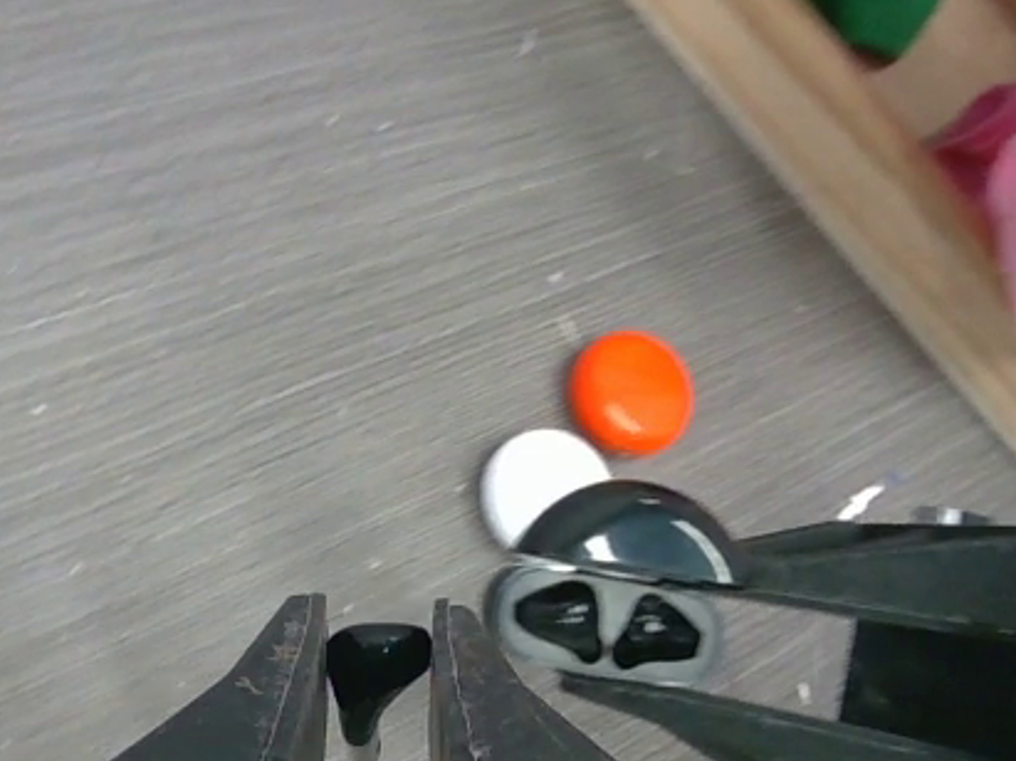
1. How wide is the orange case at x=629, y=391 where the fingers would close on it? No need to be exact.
Around 5 cm across.
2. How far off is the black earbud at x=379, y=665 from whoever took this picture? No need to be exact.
14 cm.
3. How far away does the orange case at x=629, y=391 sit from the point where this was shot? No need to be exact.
Estimated at 36 cm.
